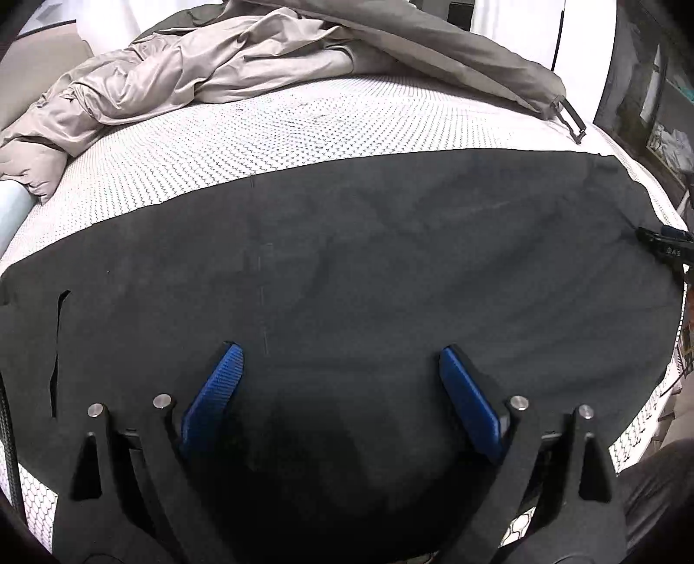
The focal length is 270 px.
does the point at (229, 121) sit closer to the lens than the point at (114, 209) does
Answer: no
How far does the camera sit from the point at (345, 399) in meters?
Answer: approximately 0.108 meters
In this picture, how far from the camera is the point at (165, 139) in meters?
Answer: approximately 0.291 meters
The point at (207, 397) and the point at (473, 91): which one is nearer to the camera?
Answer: the point at (207, 397)
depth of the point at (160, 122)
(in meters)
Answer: approximately 0.354 meters
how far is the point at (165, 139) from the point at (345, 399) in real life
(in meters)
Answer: approximately 0.402 meters
